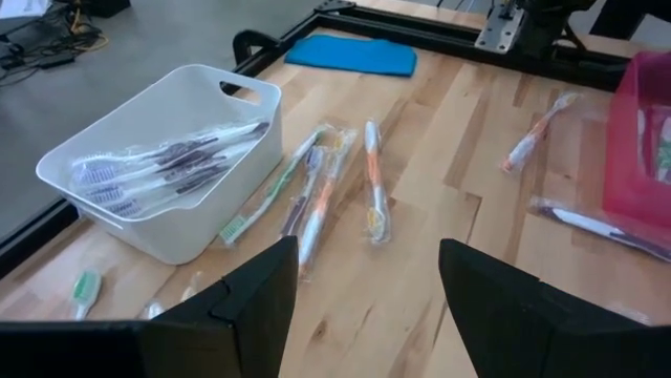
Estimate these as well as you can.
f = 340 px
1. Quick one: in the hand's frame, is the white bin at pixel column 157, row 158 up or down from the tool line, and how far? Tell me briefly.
Go 2.3 cm down.
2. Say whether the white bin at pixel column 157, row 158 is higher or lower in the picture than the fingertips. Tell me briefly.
In the picture, the white bin at pixel column 157, row 158 appears higher than the fingertips.
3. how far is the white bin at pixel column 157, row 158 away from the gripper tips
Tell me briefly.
That's about 28.1 cm.
